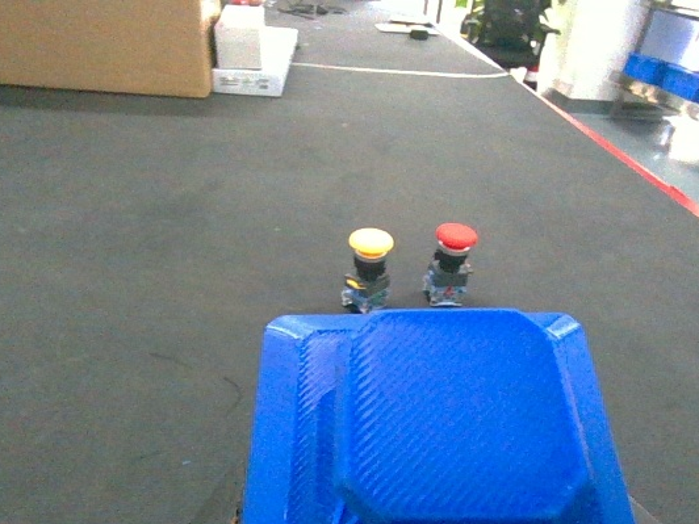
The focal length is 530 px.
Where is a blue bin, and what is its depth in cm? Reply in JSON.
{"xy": [434, 485], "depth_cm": 5.9}
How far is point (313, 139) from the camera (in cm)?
91.3
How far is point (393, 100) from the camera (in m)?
1.157
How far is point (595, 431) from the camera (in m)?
0.073
